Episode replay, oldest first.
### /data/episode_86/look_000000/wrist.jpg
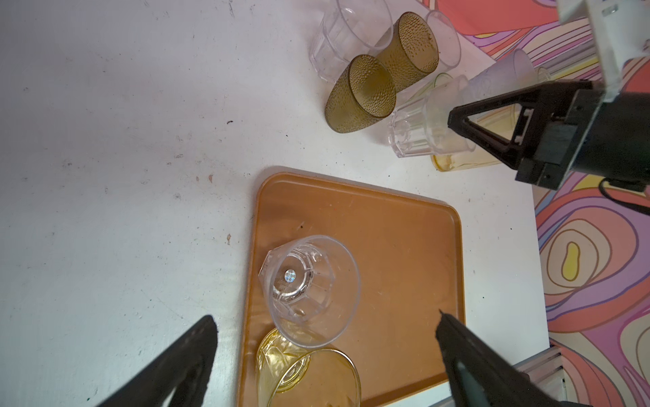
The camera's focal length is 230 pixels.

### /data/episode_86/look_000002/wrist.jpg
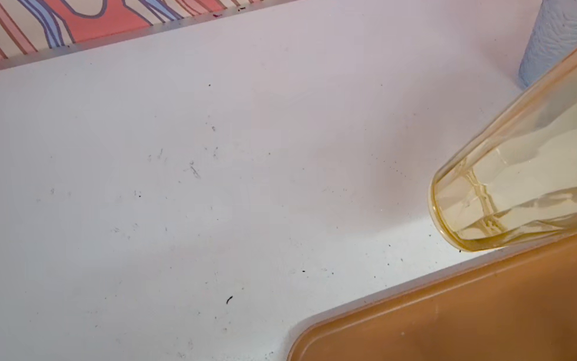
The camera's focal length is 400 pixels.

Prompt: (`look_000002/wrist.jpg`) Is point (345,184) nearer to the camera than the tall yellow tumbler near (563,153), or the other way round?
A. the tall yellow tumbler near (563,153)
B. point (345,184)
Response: A

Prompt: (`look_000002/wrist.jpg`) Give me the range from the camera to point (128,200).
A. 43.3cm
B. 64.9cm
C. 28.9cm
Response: A

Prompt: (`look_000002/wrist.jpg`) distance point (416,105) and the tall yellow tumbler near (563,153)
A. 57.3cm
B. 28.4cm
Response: B

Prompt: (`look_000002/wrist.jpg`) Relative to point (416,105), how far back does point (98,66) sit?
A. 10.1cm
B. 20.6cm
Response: A

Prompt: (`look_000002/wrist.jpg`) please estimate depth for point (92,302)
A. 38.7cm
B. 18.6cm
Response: A

